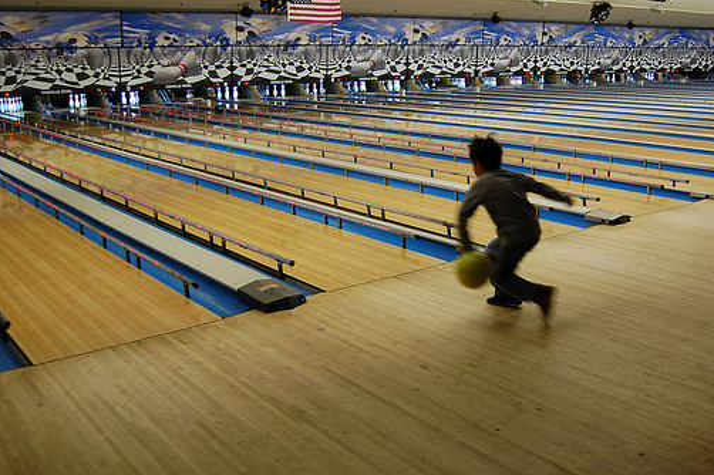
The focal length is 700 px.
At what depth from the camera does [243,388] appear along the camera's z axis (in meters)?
2.76

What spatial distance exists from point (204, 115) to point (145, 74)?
4.20m

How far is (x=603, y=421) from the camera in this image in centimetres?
239

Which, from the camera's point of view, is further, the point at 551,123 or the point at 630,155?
the point at 551,123

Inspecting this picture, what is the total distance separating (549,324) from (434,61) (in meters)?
20.8

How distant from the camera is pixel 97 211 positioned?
20.3 ft

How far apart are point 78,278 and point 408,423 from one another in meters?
2.81

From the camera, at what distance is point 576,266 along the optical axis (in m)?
4.26

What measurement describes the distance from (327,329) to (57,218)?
379cm

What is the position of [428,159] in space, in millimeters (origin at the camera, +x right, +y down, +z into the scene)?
(958, -1032, 9220)

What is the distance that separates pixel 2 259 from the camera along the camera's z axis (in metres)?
4.94

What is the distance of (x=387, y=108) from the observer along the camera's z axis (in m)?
16.3

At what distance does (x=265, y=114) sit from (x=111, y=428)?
43.4 feet

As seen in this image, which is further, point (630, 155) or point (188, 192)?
point (630, 155)

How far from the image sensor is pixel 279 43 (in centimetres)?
2000

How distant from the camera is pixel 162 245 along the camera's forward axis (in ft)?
16.5

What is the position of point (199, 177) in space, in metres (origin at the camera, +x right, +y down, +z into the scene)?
(-1.70, -0.66, 7.62)

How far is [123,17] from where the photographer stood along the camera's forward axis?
56.4 feet

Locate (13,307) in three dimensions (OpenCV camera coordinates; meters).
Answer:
(-1.91, 0.39, 3.96)

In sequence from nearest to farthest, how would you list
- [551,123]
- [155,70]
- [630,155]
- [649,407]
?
1. [649,407]
2. [630,155]
3. [551,123]
4. [155,70]

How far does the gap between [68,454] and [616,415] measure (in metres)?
1.85

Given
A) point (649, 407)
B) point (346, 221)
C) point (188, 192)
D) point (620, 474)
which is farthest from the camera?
point (188, 192)

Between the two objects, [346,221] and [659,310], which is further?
[346,221]
